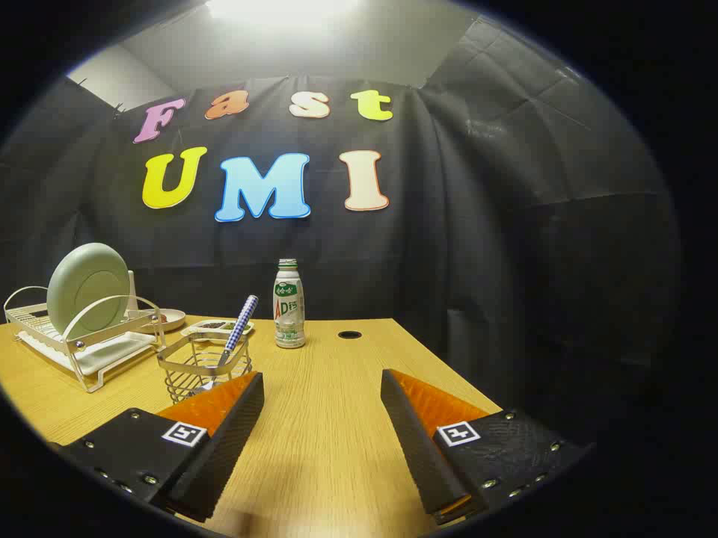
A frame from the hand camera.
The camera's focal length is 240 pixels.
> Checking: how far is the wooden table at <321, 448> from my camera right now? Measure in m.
About 0.158 m.
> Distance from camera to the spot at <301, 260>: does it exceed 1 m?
No.
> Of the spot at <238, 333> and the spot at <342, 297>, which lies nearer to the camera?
That would be the spot at <238, 333>.
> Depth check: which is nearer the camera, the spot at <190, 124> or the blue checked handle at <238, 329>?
The blue checked handle at <238, 329>, I think.
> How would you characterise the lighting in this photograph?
Bright overhead lighting
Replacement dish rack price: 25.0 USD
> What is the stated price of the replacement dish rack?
The stated price of the replacement dish rack is 25.0 USD.
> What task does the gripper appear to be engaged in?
The open gripper appears to be preparing to handle tableware or other items on the table.
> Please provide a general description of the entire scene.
A wooden table holds a dish rack with a pale green plate, a small wire basket containing a utensil, and a white bottle. Behind it hangs a dark backdrop decorated with large colourful letters. Two dark gripper fingers with orange parts extend into the foreground.
